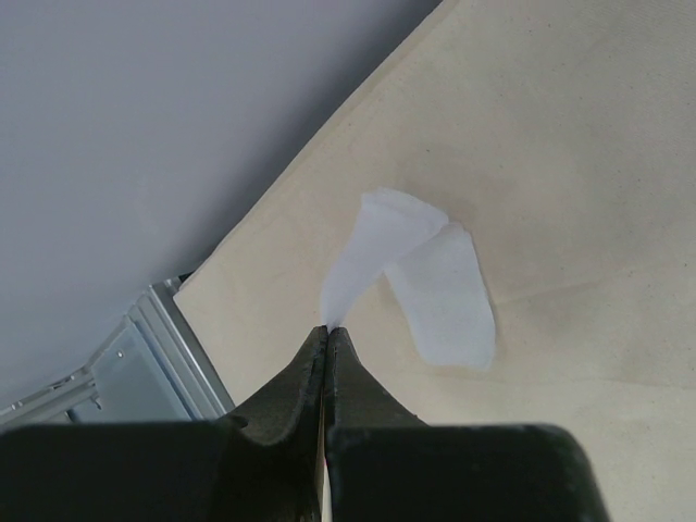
Compared with the spot at (85, 59), the spot at (0, 314) is farther from the lens by 13.3 cm.
Comparing the spot at (533, 276) with the spot at (480, 421), the nearer to the camera is the spot at (533, 276).
Measured from the camera, the spot at (141, 360) is 43.5 cm away.
A string stretched from the spot at (480, 421) to the spot at (85, 59) would measure 22.2 cm.
The spot at (359, 60) sits 19.3 cm from the camera.
As the crow flies, the spot at (359, 60) to the spot at (141, 360) is 38.1 cm.
Between the spot at (400, 64) and the spot at (0, 314), the distance is 27.1 cm.
